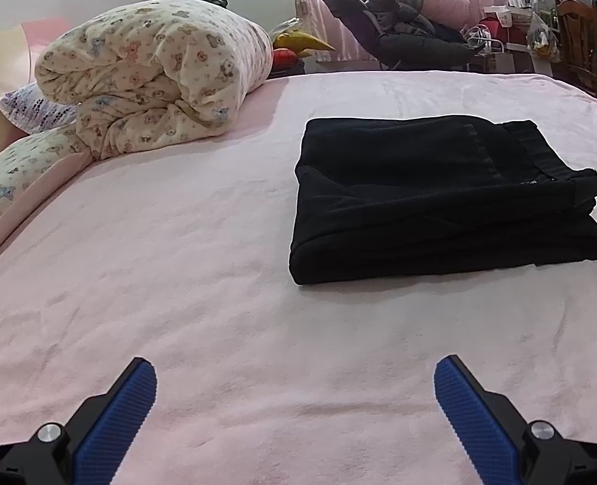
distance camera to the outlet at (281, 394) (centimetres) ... outlet not visible
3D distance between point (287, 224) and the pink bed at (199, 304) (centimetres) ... 13
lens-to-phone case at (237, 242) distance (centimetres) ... not visible
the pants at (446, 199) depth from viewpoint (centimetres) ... 24
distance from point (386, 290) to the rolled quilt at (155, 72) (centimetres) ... 68
